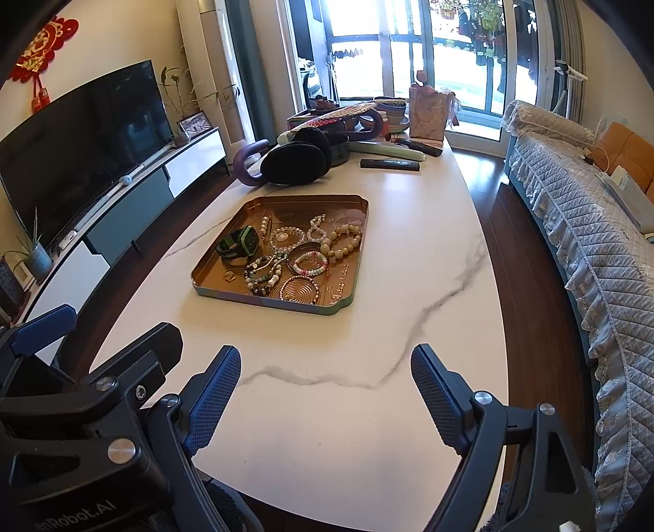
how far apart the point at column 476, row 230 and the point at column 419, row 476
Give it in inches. 15.1 in.
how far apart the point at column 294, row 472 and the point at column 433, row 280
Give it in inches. 11.2 in.
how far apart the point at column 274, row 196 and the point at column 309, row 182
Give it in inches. 3.7 in.
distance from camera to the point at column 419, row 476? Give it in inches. 6.5 in.
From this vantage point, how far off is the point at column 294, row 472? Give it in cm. 18.3 cm.
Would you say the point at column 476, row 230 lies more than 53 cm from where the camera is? No.
